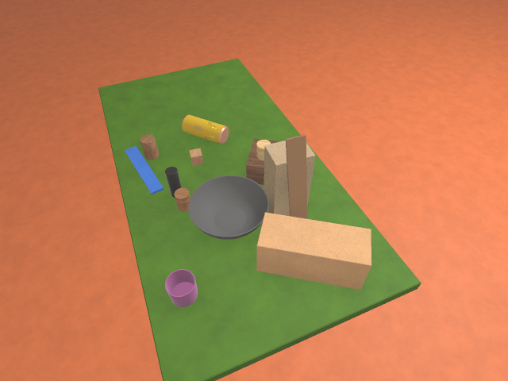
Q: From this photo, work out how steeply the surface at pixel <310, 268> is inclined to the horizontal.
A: Approximately 90°
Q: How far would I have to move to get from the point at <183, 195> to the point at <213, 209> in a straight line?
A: Approximately 8 cm
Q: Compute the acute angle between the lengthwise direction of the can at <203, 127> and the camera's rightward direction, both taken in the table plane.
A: Approximately 27°
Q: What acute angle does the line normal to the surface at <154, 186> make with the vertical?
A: Approximately 1°
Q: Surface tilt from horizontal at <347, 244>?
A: Approximately 0°
